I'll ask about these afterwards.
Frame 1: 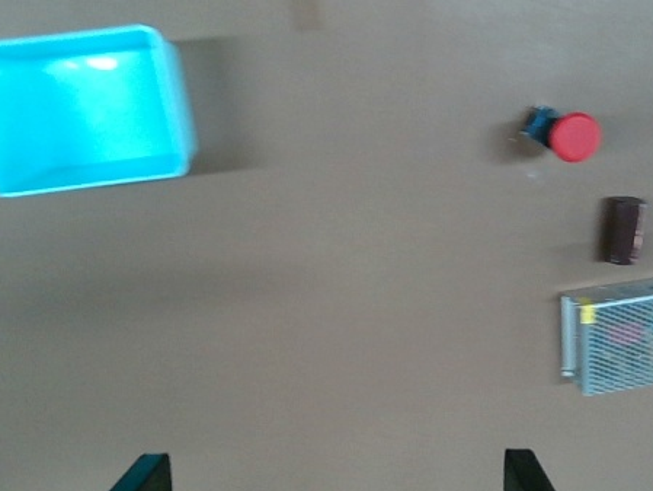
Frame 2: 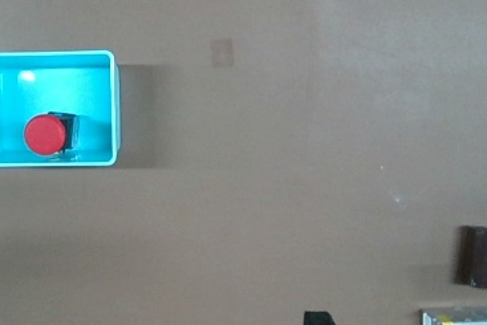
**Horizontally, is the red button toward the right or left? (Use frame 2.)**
left

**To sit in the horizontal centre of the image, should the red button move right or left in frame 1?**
left

